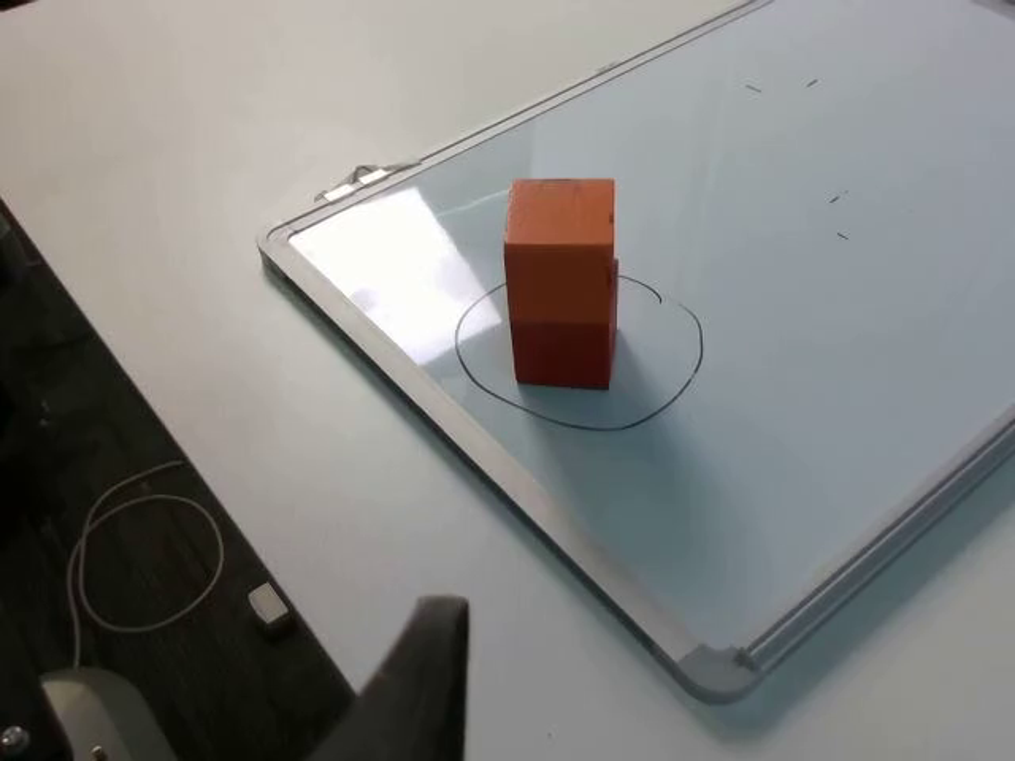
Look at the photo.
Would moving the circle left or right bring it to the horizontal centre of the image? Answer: left
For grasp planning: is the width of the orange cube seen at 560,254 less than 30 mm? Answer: no
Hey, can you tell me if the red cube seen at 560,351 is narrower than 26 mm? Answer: no
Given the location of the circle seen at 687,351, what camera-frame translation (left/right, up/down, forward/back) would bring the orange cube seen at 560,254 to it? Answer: right: 74 mm, down: 38 mm, forward: 89 mm
